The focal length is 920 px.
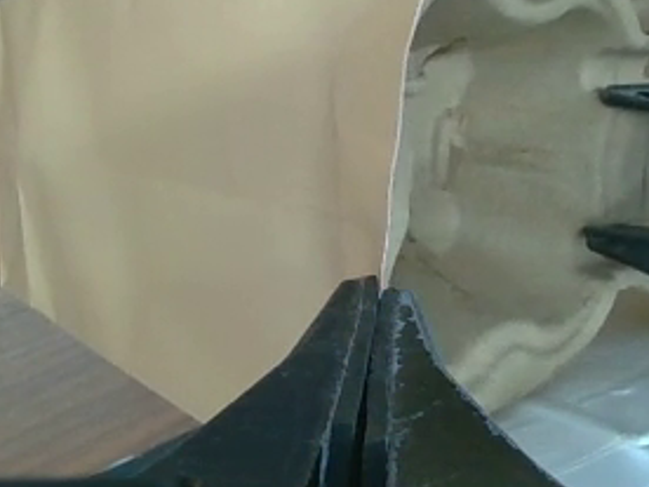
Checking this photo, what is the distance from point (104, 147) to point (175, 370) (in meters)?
0.061

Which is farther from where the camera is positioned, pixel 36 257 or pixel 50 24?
pixel 36 257

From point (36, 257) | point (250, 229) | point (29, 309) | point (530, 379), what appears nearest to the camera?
point (250, 229)

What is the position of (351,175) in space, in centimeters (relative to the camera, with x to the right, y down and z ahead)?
(0.5, -1.2, 15.7)

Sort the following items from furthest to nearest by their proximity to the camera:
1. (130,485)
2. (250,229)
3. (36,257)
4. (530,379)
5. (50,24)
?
(36,257)
(50,24)
(530,379)
(250,229)
(130,485)

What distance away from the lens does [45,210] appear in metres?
0.287

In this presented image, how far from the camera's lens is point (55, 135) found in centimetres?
27.2

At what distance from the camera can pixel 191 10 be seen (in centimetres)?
19.9

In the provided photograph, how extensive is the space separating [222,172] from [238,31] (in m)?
0.030

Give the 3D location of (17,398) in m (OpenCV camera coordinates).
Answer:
(-0.121, 0.061, 0.389)

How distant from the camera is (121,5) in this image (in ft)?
0.753

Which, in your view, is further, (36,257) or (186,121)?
(36,257)

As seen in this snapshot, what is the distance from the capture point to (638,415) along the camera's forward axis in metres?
0.213

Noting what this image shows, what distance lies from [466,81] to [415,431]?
6.68 inches

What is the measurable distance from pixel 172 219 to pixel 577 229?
0.103m

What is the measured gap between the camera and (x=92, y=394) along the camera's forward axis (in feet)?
1.332

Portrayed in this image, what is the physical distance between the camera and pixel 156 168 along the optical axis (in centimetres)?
21.9

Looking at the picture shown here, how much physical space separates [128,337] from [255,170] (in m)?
0.082

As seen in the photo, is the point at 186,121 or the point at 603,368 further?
the point at 603,368

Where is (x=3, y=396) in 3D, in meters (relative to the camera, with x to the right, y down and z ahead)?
(-0.126, 0.059, 0.386)

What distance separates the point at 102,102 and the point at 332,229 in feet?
0.335

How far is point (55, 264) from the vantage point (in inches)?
11.38

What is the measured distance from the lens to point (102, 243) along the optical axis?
25.3cm
